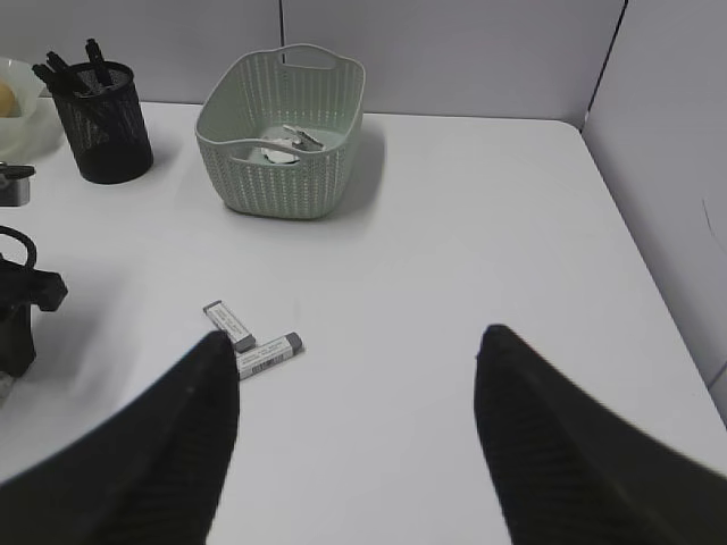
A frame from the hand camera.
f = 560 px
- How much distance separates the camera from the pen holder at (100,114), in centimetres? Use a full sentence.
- The camera is separated from the pen holder at (100,114) by 54.5 cm.
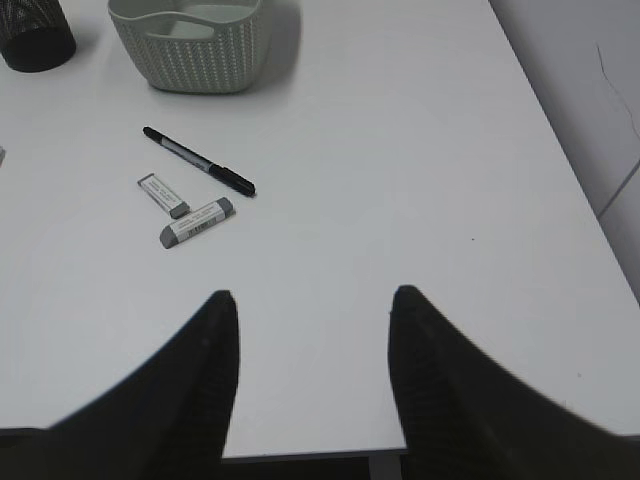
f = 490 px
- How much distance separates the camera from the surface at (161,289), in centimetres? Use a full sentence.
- The camera is separated from the surface at (161,289) by 38.2 cm.
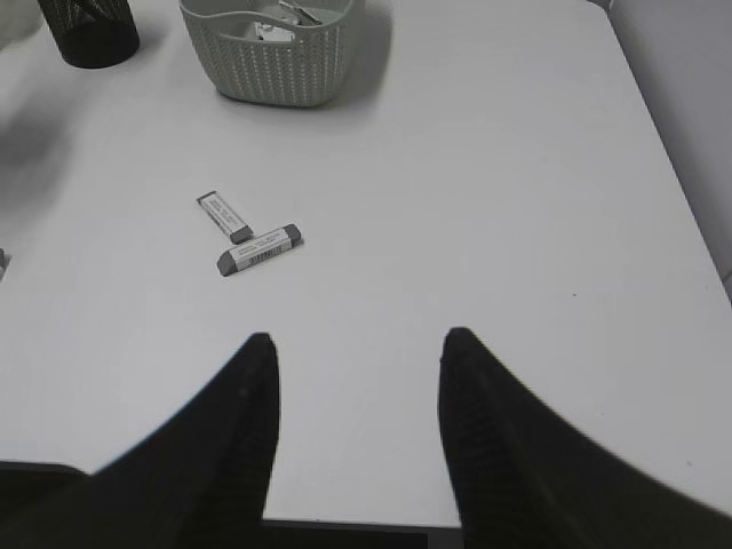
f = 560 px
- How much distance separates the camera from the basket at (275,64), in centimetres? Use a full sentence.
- The camera is separated from the basket at (275,64) by 48.2 cm.
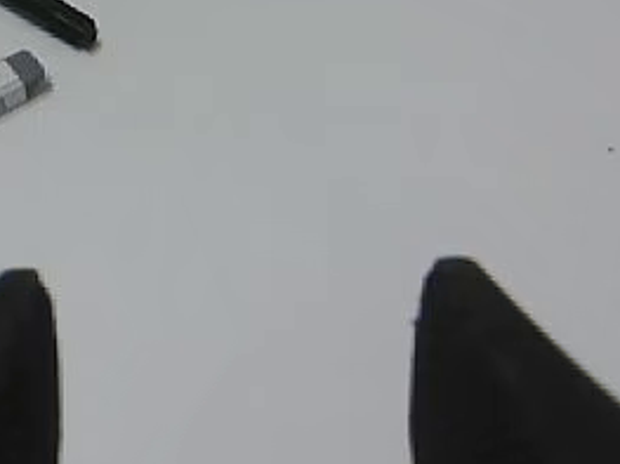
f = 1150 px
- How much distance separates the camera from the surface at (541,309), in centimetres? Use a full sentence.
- The camera is separated from the surface at (541,309) by 38.4 cm.
